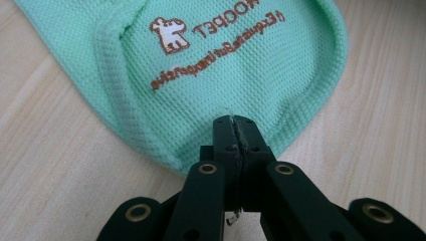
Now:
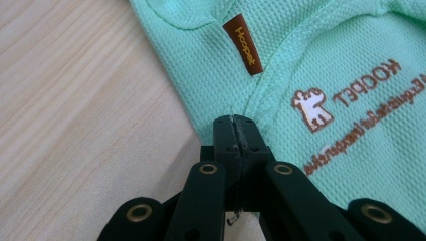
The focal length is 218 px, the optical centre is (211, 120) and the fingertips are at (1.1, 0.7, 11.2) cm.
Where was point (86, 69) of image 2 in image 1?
out of view
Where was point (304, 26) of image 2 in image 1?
out of view
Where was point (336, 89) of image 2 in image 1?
[197, 22]
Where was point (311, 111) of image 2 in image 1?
[169, 37]
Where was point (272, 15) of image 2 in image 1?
out of view
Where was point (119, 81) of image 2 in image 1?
out of view
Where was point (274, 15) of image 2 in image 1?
out of view
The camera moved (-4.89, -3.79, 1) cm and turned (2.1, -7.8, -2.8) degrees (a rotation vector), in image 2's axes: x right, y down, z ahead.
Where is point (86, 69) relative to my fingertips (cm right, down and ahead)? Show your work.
Match in image 1: out of view, so can't triangulate
Estimated depth ≈ 12.2 cm
Right of the camera = (x − centre x) × depth / focal length = (86 − 211) × 12.2 / 218 = -7.0 cm
Down from the camera = (y − centre y) × depth / focal length = (69 − 120) × 12.2 / 218 = -2.9 cm
Offset = (right, down, depth) − fingertips = (-7.0, -2.9, 12.2) − (1.1, 0.7, 11.2) = (-8.1, -3.6, 1.0) cm
Is that point where the fingertips would close? no
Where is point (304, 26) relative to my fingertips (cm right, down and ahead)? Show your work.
Match in image 1: out of view, so can't triangulate
Estimated depth ≈ 11.0 cm
Right of the camera = (x − centre x) × depth / focal length = (304 − 211) × 11.0 / 218 = 4.7 cm
Down from the camera = (y − centre y) × depth / focal length = (26 − 120) × 11.0 / 218 = -4.7 cm
Offset = (right, down, depth) − fingertips = (4.7, -4.7, 11.0) − (1.1, 0.7, 11.2) = (3.6, -5.4, -0.2) cm
Is that point where the fingertips would close? no
